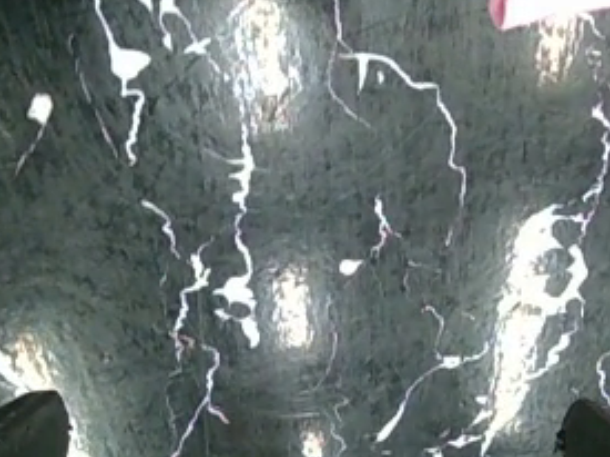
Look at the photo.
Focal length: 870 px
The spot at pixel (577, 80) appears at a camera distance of 21.7 centimeters.
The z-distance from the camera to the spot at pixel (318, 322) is 24.4 centimeters.
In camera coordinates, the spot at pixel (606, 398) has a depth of 30.3 centimeters.
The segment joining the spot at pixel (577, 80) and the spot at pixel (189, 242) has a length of 10.5 centimeters.
